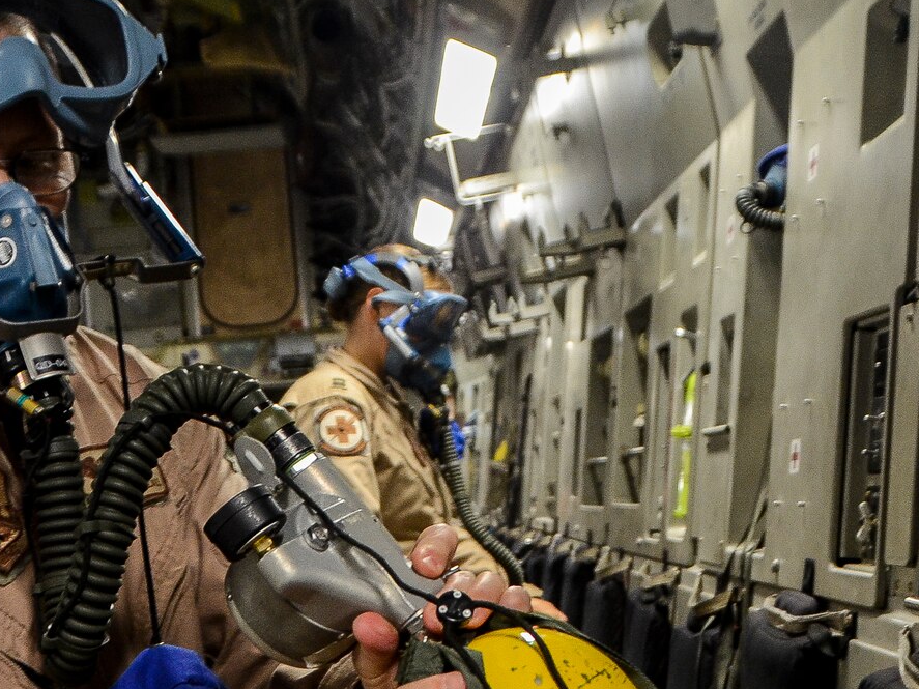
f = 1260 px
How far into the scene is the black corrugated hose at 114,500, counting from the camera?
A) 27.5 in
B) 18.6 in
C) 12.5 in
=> A
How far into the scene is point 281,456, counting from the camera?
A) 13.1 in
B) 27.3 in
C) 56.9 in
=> B
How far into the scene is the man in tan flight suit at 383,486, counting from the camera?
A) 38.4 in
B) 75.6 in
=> B
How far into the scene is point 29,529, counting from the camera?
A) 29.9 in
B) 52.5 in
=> A
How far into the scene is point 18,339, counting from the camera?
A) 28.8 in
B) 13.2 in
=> A
